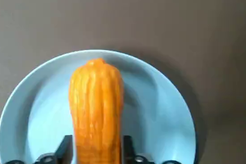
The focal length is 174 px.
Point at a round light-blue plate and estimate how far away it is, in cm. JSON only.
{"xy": [160, 122], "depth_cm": 17.1}
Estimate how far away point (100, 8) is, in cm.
15.8
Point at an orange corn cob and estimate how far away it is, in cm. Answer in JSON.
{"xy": [97, 108], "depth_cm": 12.1}
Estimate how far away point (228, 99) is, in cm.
17.1
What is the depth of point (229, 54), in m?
0.17
